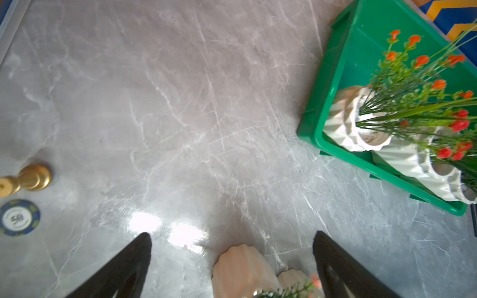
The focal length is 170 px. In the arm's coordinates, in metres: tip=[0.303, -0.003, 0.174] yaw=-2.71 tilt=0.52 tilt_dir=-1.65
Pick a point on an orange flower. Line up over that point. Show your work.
Orange flower: at (423, 59)
Spot straight below the gripper: (205, 180)
Gap right in the image ≈ 0.175 m
Gap up in the image ≈ 0.119 m
Image right, in the arm's axes = (cos(yaw), sin(yaw)) = (cos(-2.71), sin(-2.71)) = (-0.908, -0.418)
Image up, in the arm's axes = (-sin(yaw), cos(yaw)) = (0.418, -0.908)
Move = gap right × image right + gap up × image up = 0.175 × (-0.908, -0.418) + 0.119 × (0.418, -0.908) = (-0.109, -0.181) m
Target = tip + move = (0.303, -0.003) + (-0.109, -0.181) = (0.194, -0.184) m
Distance to move = √((-0.109)² + (-0.181)²) = 0.211 m
Lined up before moving (within 0.02 m)? 0.211 ≥ 0.02, so no
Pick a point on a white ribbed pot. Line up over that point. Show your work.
White ribbed pot: at (358, 139)
Spot straight below the gripper: (205, 180)
Gap right in the image ≈ 0.188 m
Gap up in the image ≈ 0.055 m
Image right, in the arm's axes = (cos(yaw), sin(yaw)) = (cos(-2.71), sin(-2.71)) = (-0.908, -0.418)
Image up, in the arm's axes = (-sin(yaw), cos(yaw)) = (0.418, -0.908)
Move = gap right × image right + gap up × image up = 0.188 × (-0.908, -0.418) + 0.055 × (0.418, -0.908) = (-0.148, -0.129) m
Target = tip + move = (0.303, -0.003) + (-0.148, -0.129) = (0.155, -0.132) m
Distance to move = √((-0.148)² + (-0.129)²) = 0.196 m
Lined up before moving (within 0.02 m)? 0.196 ≥ 0.02, so no
